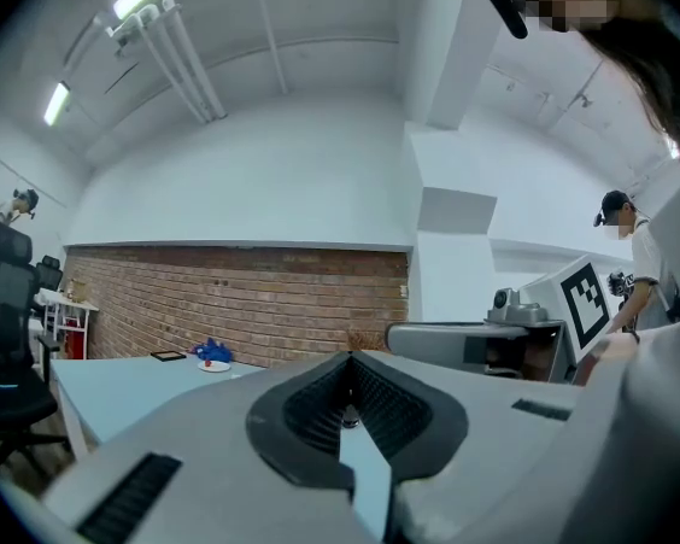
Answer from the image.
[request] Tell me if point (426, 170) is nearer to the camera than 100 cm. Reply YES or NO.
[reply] YES.
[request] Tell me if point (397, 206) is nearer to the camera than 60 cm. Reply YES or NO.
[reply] NO.
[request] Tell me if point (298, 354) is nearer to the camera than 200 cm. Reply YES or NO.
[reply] YES.
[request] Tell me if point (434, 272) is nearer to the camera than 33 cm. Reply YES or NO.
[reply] NO.
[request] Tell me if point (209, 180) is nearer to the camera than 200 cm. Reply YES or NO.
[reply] YES.
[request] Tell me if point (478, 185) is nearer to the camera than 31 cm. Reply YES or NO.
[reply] NO.
